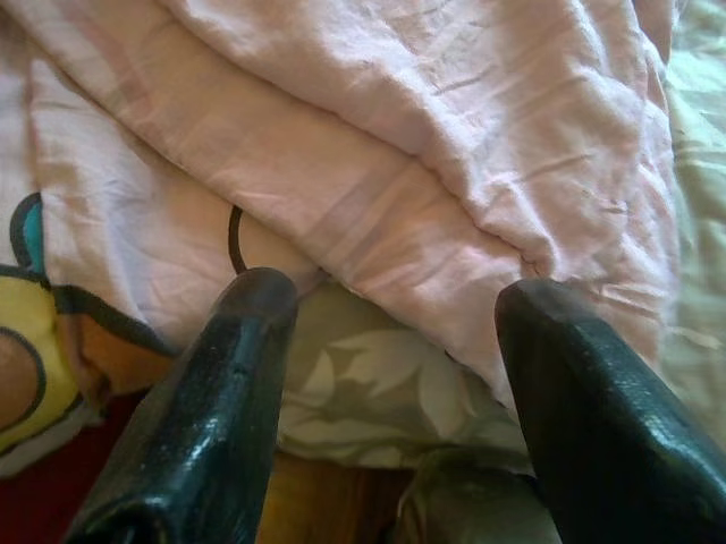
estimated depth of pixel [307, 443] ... 269 millimeters
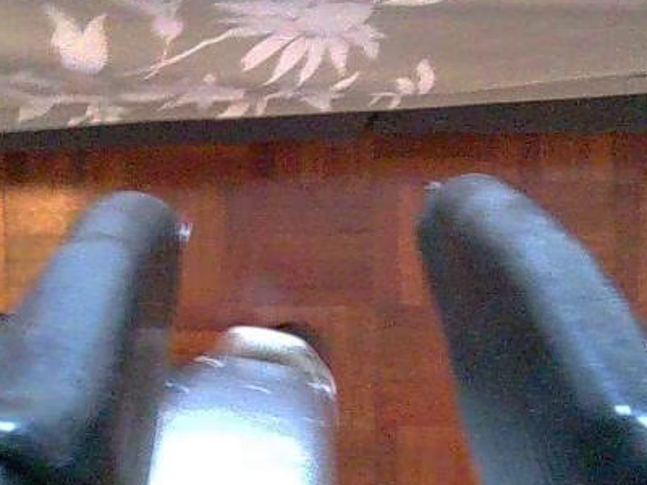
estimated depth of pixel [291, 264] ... 697 millimeters
